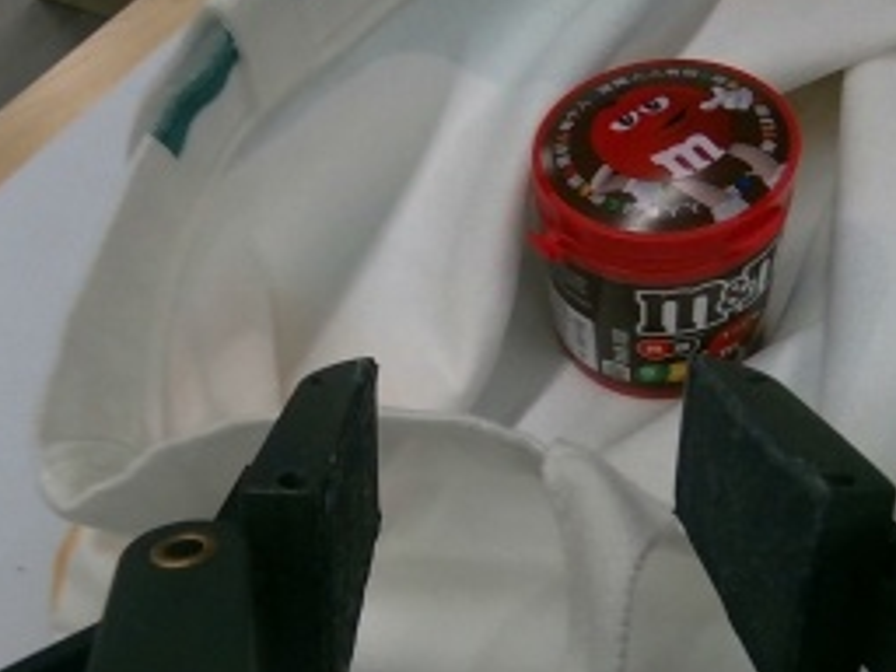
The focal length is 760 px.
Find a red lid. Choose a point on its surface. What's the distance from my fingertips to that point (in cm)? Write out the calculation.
Where the fingertips would meet: pixel (521, 418), depth ≈ 11.2 cm
Red lid: pixel (670, 138), depth ≈ 18.2 cm
Forward = object depth − fingertip depth = 18.2 − 11.2 = 7.0 cm
Right of the fingertips ≈ 4.3 cm
Down from the fingertips ≈ -6.3 cm
Total distance = √(forward² + right² + down²) = √(7.0² + 4.3² + (-6.3)²) = 10.4 cm
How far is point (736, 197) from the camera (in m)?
0.171
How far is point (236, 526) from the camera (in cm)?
7.1
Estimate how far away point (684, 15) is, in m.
0.251
